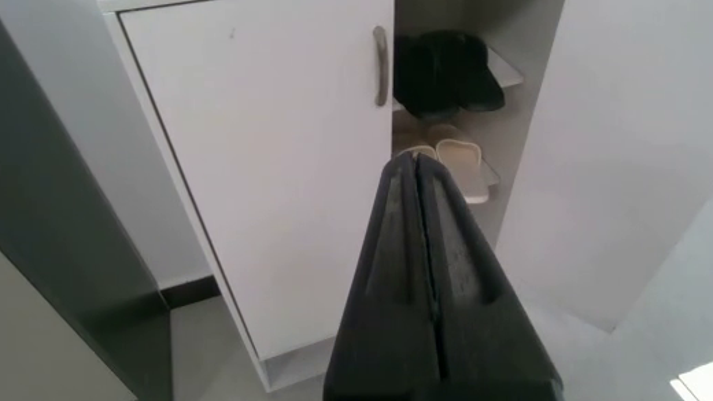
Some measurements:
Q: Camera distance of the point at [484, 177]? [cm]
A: ~73.6 centimeters
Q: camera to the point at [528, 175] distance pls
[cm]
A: ~66.8 centimeters
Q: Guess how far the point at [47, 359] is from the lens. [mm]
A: ~599 millimeters
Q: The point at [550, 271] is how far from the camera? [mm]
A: ~745 millimeters
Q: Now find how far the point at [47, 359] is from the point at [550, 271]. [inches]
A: ~29.4 inches
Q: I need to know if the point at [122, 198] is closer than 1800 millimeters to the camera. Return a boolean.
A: true
